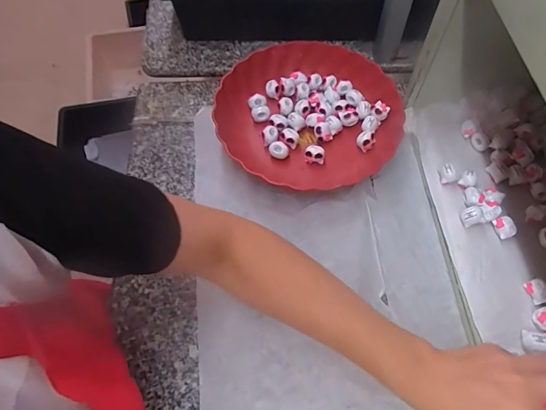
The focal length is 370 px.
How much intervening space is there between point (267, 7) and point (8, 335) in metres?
0.521

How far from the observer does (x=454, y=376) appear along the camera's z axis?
0.275m

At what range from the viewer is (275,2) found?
21.28 inches

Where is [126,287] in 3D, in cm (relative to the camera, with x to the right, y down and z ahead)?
(-15.9, 9.0, 43.0)

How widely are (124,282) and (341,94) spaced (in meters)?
0.378

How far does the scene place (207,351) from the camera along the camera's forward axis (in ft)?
1.287

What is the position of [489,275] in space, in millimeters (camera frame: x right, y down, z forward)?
(247, 80, 394)

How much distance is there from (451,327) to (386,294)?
78 mm

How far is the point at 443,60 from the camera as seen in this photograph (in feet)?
1.457

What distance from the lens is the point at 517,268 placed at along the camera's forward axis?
0.398 metres

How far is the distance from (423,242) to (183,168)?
32.1 centimetres

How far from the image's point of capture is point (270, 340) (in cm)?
39.6

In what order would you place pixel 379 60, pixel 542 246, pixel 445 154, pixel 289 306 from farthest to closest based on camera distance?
pixel 379 60 > pixel 445 154 > pixel 542 246 > pixel 289 306

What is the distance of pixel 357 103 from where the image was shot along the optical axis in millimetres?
527

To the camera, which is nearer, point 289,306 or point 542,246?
point 289,306

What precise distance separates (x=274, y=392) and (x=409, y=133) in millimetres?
366

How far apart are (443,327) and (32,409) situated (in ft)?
1.192

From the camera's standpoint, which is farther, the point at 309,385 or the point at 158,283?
the point at 158,283

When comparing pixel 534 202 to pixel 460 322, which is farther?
pixel 534 202

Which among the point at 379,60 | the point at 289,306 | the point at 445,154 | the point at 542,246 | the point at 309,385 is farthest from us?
the point at 379,60

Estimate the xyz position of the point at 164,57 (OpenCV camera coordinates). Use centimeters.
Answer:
(-16.3, -22.8, 58.9)

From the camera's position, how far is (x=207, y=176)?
1.612ft

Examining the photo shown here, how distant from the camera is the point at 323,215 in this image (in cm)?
45.6
